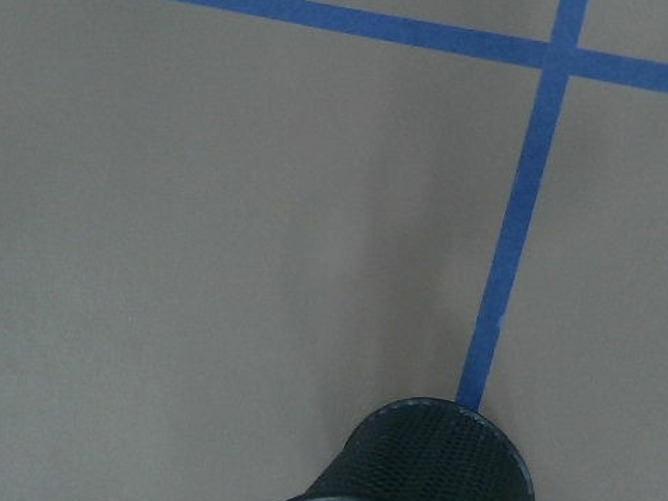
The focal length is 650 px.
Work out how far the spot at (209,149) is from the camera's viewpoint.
29.3 centimeters
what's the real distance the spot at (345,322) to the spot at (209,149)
9.8 centimeters
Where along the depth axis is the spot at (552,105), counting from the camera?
23.9 centimeters
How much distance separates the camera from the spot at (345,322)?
27.8 centimeters
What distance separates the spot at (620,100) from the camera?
23.1 centimeters
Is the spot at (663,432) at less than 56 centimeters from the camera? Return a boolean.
true
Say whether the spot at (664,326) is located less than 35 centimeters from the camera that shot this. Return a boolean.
true
